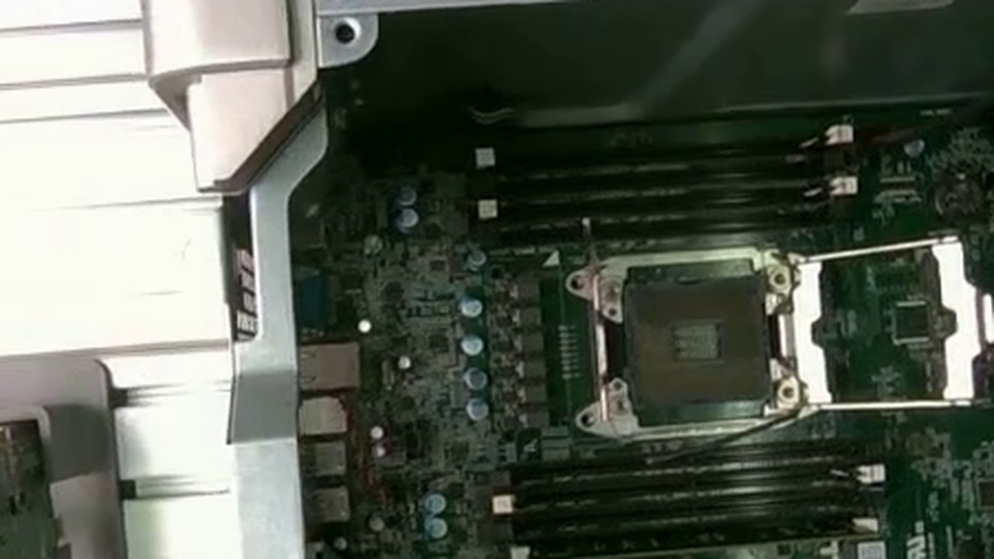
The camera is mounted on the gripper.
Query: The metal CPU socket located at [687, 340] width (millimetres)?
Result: 59mm.
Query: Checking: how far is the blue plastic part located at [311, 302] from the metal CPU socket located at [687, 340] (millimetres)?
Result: 154mm.
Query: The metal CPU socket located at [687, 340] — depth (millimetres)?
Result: 355mm.
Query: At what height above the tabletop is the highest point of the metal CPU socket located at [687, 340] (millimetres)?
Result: 20mm.
